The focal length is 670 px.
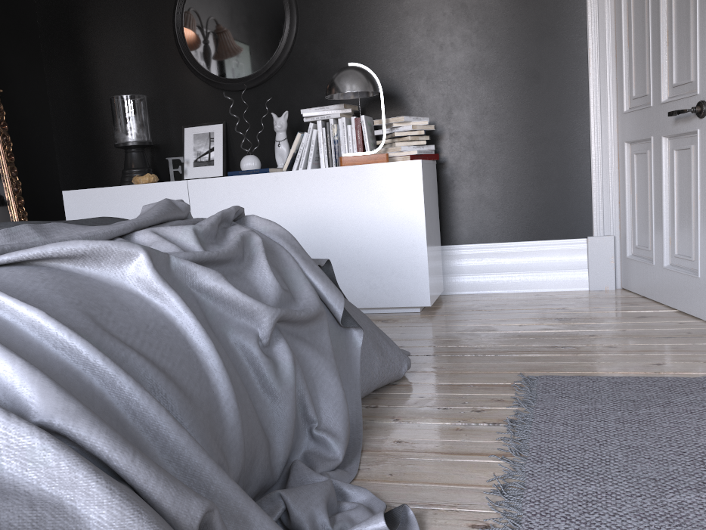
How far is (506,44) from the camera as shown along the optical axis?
419cm

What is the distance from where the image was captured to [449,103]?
4.33 meters

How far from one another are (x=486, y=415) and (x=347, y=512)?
0.80 meters

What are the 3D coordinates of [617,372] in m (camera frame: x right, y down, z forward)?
(1.00, 0.41, 2.53)

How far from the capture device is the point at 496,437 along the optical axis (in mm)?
2000

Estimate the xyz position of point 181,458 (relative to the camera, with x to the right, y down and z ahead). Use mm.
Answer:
(-305, 345, 1186)

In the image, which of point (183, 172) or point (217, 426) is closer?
point (217, 426)

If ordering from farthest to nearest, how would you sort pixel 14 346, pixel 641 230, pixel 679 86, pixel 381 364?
1. pixel 641 230
2. pixel 679 86
3. pixel 381 364
4. pixel 14 346

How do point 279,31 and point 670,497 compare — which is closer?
point 670,497

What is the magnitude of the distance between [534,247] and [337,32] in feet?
6.26

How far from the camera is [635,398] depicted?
2224mm

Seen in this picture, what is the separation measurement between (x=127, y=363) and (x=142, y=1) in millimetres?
4192

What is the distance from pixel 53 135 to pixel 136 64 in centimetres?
90

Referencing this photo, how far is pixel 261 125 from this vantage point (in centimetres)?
468

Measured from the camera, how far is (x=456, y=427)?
6.91 feet

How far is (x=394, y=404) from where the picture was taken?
93.1 inches

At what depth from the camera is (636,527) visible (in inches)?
56.5

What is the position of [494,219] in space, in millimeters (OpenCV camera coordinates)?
(917, -293, 4352)

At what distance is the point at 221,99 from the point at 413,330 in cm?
231

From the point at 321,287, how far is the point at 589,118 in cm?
263

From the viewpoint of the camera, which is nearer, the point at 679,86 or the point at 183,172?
the point at 679,86

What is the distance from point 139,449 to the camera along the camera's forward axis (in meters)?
1.15

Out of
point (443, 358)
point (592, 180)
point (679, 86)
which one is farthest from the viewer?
point (592, 180)
